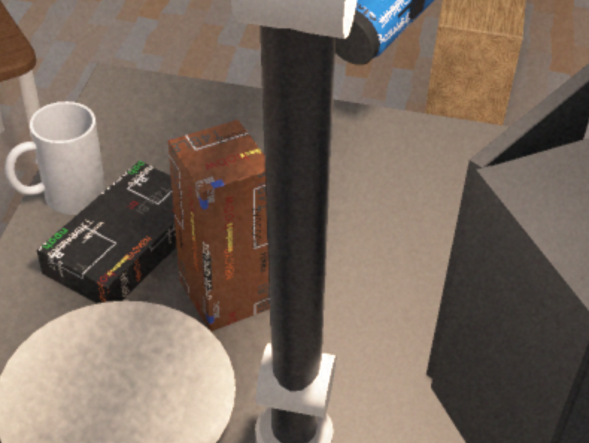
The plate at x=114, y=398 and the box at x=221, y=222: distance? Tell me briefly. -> Just about 0.203 m.
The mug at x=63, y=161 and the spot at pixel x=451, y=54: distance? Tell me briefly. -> Just about 1.499 m.
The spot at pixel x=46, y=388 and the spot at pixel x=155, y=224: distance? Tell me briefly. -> Just about 0.214 m.
